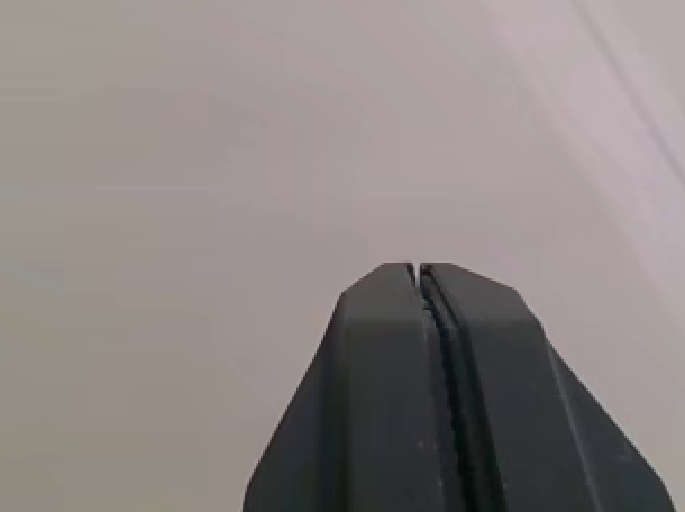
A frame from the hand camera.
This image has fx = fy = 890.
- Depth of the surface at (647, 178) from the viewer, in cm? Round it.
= 27
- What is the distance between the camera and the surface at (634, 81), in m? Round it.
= 0.29
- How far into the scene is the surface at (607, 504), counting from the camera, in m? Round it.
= 0.06
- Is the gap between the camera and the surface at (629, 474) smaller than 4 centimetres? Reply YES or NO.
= NO
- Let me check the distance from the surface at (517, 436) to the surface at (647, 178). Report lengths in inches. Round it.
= 9
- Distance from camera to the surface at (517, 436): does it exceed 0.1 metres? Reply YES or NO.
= NO
